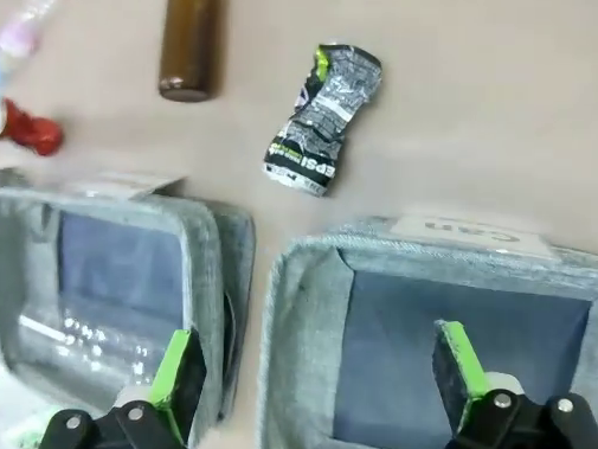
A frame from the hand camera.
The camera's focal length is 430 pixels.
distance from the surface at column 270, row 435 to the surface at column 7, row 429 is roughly 67.4 cm
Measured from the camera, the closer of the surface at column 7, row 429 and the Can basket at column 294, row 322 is the Can basket at column 294, row 322.
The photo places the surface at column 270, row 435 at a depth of 32.8 cm.
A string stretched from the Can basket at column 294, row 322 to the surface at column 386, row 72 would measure 22.8 cm.
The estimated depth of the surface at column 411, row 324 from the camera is 33.7 cm.
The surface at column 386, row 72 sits 35.0 cm from the camera.
